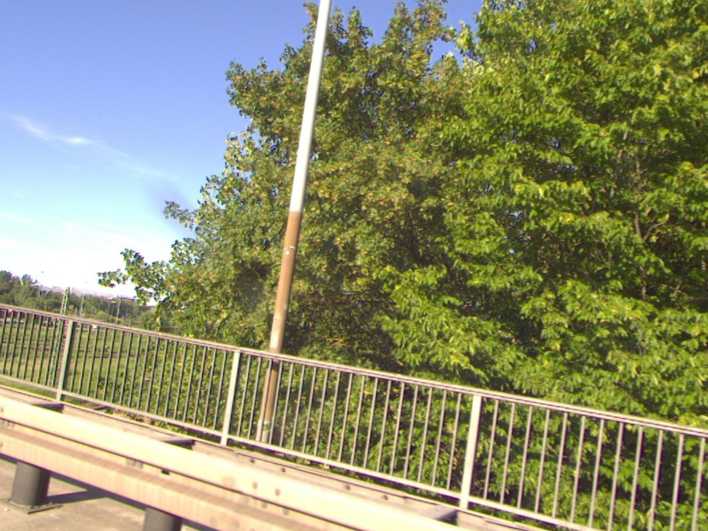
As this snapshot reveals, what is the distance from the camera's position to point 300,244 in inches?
283

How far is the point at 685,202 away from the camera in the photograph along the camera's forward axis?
642cm

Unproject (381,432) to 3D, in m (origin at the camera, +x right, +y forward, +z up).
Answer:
(0.28, 7.02, -1.64)

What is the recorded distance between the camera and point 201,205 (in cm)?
1567

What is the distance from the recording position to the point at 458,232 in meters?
8.04

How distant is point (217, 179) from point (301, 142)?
6.18 m

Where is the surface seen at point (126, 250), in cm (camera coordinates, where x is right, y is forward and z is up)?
(-427, 1295, 27)

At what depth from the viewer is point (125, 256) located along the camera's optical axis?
42.0 ft

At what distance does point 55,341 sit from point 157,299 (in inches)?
241

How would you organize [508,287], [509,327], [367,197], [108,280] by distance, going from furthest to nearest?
[108,280] > [509,327] > [367,197] > [508,287]

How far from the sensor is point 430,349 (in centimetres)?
683

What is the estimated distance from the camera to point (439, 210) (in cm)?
848

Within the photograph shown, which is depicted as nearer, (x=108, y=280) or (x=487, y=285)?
(x=487, y=285)

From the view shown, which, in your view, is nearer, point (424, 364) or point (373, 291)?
point (424, 364)

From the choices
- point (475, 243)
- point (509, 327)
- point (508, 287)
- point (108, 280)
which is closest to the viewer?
point (508, 287)

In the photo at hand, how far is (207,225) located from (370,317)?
14.2 feet

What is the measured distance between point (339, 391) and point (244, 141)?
23.8 ft

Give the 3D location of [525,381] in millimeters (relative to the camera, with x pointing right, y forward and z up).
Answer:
(1691, 6845, -1103)

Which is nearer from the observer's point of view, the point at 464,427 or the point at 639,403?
the point at 464,427

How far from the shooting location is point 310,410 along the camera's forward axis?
24.9 ft

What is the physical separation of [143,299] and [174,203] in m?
2.69

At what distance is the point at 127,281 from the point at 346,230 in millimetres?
6866

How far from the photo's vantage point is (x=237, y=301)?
9047mm
